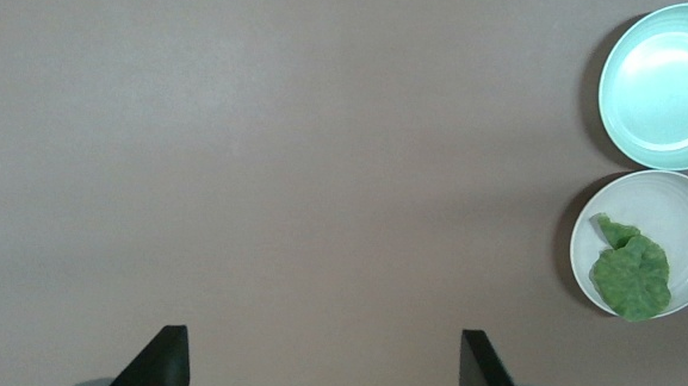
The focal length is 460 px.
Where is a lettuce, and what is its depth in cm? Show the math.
Location: (630, 271)
Edge pixels: (626, 319), (636, 228)
Size in the image = √((636 − 626)² + (319 − 228)²) = 92 px
Actual size ≈ 11.8 cm
Depth = focal length × actual size ÷ size in the image = 460 × 11.8 ÷ 92 = 59.0 cm
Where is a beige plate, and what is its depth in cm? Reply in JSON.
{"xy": [683, 215], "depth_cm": 59.5}
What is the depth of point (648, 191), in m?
0.591
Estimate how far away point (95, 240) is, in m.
0.615
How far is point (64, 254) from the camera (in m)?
0.619
